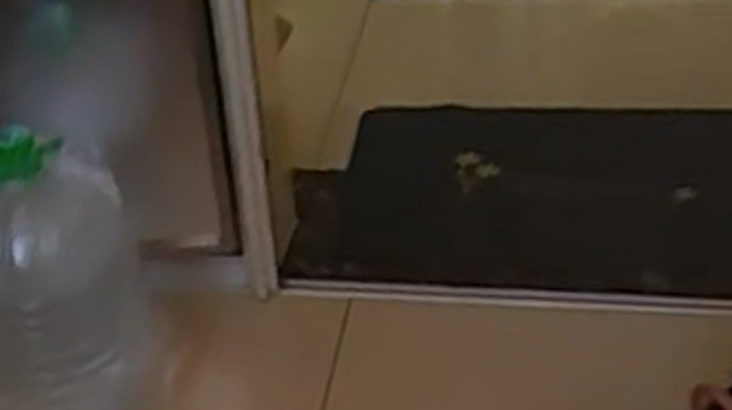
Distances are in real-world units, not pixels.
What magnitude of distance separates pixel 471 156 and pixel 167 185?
0.604 meters

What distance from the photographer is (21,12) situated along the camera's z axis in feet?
5.526

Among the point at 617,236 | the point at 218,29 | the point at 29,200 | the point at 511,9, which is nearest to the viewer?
the point at 29,200

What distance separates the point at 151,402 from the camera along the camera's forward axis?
184.0 centimetres

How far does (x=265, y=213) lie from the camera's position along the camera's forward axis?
186.7cm

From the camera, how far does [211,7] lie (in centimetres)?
168.7

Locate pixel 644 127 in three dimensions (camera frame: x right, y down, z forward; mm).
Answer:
(474, -132, 2223)

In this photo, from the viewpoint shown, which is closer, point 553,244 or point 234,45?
point 234,45

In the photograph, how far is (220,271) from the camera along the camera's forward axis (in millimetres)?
1884

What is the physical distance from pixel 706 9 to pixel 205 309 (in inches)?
52.98

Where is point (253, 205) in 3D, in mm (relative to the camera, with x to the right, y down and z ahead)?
(-165, 0, 1860)

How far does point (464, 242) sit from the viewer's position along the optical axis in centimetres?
210.1

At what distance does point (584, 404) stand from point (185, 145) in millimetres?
673

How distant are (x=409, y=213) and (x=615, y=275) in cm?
35.0

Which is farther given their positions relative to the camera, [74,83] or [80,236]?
[74,83]

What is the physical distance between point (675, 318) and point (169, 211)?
734mm

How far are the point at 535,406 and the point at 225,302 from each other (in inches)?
18.86

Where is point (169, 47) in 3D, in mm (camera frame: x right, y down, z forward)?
(-264, -212, 1703)

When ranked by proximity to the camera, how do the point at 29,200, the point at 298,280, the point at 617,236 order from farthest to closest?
1. the point at 617,236
2. the point at 298,280
3. the point at 29,200

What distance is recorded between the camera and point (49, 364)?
1588 millimetres

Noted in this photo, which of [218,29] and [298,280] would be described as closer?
[218,29]

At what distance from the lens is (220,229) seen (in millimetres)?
1807

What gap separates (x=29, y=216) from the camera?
1527 mm
